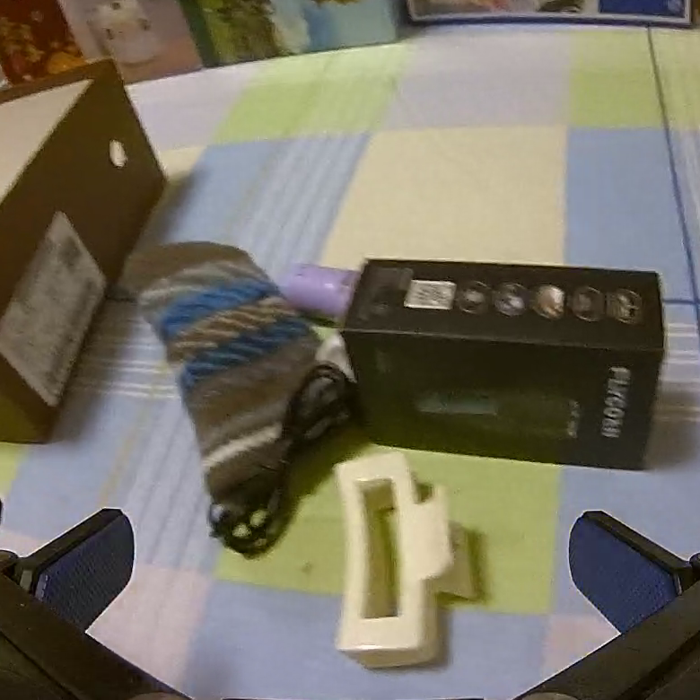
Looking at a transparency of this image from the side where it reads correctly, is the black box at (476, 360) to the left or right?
Right.
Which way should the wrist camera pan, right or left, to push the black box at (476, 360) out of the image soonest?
Left.
